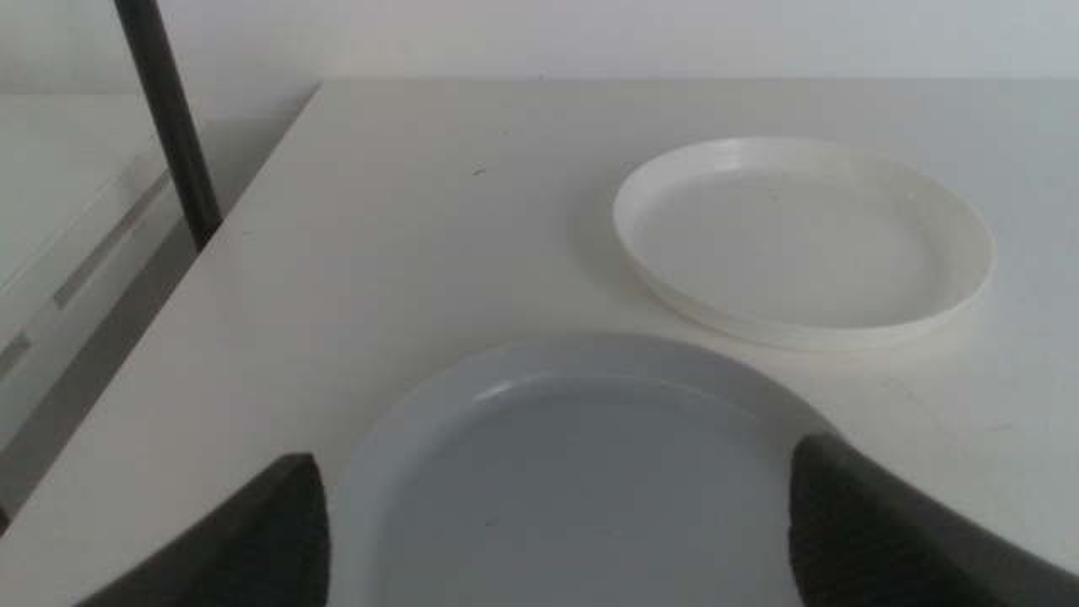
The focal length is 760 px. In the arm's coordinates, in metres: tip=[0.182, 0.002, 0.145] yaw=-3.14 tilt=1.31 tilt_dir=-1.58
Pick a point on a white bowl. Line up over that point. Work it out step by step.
White bowl: pixel (801, 238)
Where the gripper would land: below the image
Gap right in the image ≈ 0.146 m
Gap up in the image ≈ 0.285 m
Image right, in the arm's axes = (cos(yaw), sin(yaw)) = (cos(-3.14), sin(-3.14)) = (-1.000, -0.002)
Image up, in the arm's axes = (-sin(yaw), cos(yaw)) = (0.002, -1.000)
Move = gap right · image right + gap up · image up = 0.146 · (-1.000, -0.002) + 0.285 · (0.002, -1.000) = (-0.145, -0.285) m
Goal = tip + move = (0.182, 0.002) + (-0.145, -0.285) = (0.037, -0.283) m
Length of the move = √((-0.145)² + (-0.285)²) = 0.320 m
Lined up before the move (within 0.02 m)? 0.320 ≥ 0.02, so no
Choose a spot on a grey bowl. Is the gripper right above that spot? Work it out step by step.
Grey bowl: pixel (590, 472)
Where the gripper would land: below the image
Gap right in the image ≈ 0.019 m
Gap up in the image ≈ 0.120 m
Image right, in the arm's axes = (cos(yaw), sin(yaw)) = (cos(-3.14), sin(-3.14)) = (-1.000, -0.002)
Image up, in the arm's axes = (-sin(yaw), cos(yaw)) = (0.002, -1.000)
Move = gap right · image right + gap up · image up = 0.019 · (-1.000, -0.002) + 0.120 · (0.002, -1.000) = (-0.019, -0.120) m
Goal = tip + move = (0.182, 0.002) + (-0.019, -0.120) = (0.163, -0.118) m
Length of the move = √((-0.019)² + (-0.120)²) = 0.121 m
Lined up (within 0.02 m)? 0.121 ≥ 0.02, so no
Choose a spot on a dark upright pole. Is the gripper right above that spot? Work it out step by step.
Dark upright pole: pixel (171, 118)
Where the gripper would land: below the image
Gap right in the image ≈ -0.195 m
Gap up in the image ≈ 0.309 m
Image right, in the arm's axes = (cos(yaw), sin(yaw)) = (cos(-3.14), sin(-3.14)) = (-1.000, -0.002)
Image up, in the arm's axes = (-sin(yaw), cos(yaw)) = (0.002, -1.000)
Move = gap right · image right + gap up · image up = -0.195 · (-1.000, -0.002) + 0.309 · (0.002, -1.000) = (0.196, -0.309) m
Goal = tip + move = (0.182, 0.002) + (0.196, -0.309) = (0.378, -0.307) m
Length of the move = √(0.196² + (-0.309)²) = 0.366 m
Lined up (within 0.02 m)? 0.366 ≥ 0.02, so no
